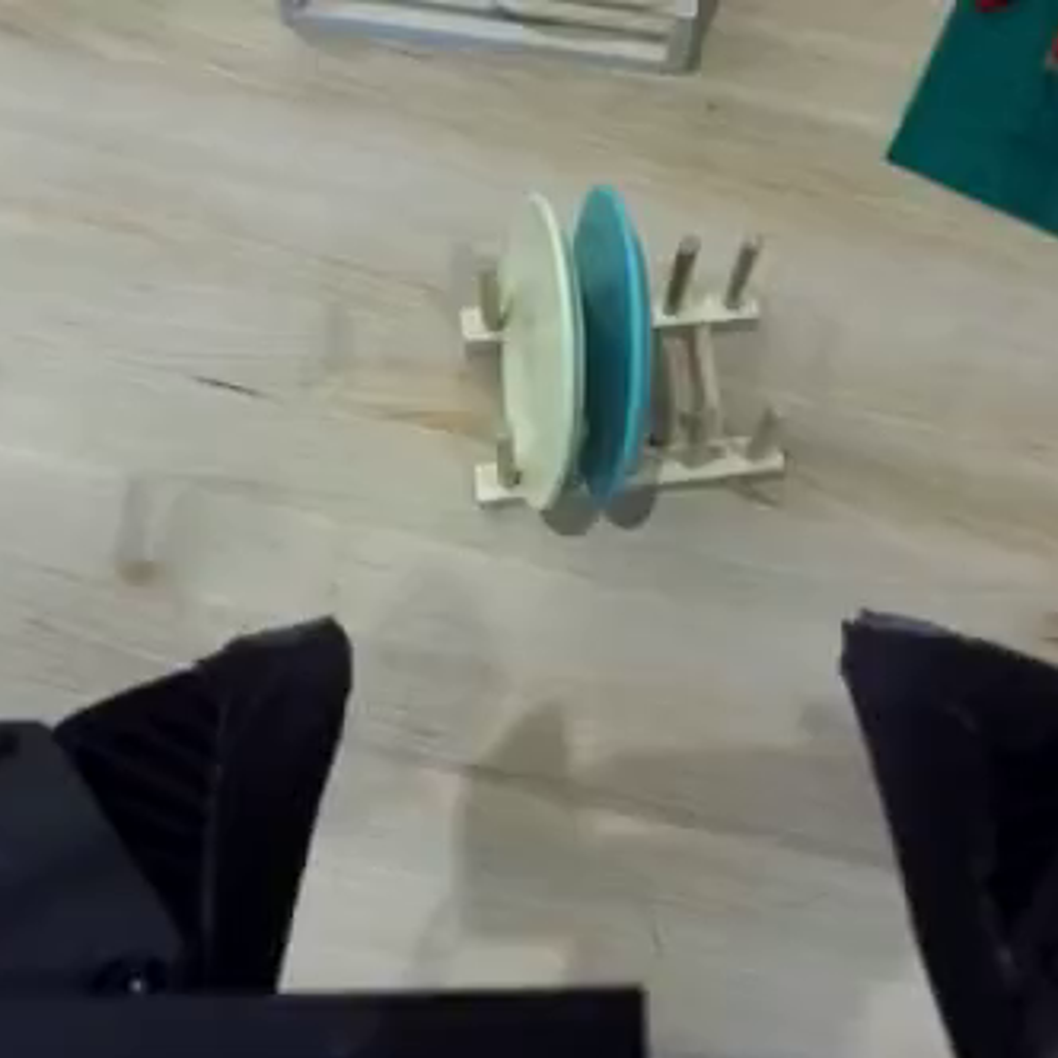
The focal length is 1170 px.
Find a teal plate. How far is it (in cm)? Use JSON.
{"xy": [607, 237], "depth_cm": 40.7}
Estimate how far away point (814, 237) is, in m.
0.52
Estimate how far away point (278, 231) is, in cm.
50.3
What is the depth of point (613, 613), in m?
0.48
